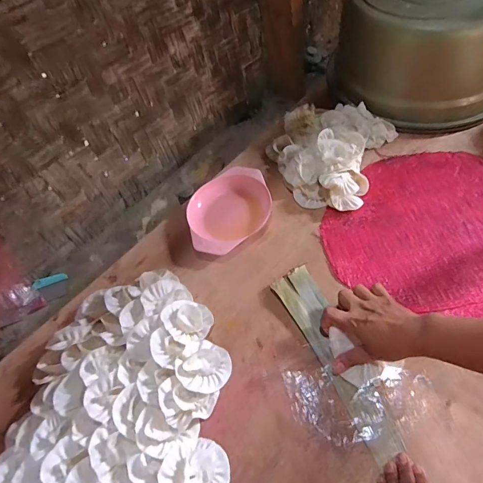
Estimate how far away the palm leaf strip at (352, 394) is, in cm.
52.7
